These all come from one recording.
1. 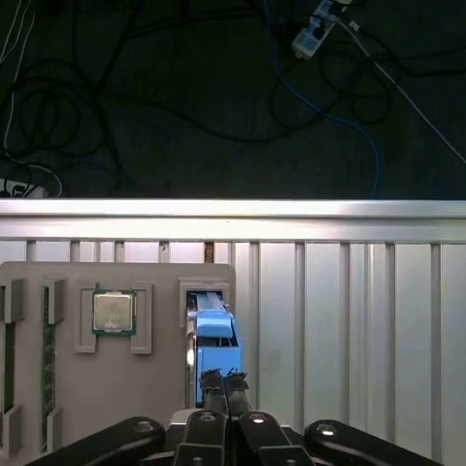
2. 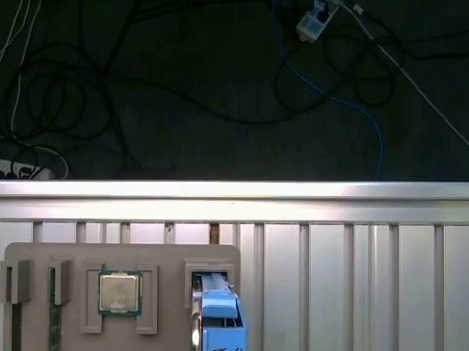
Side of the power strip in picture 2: right.
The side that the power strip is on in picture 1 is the right.
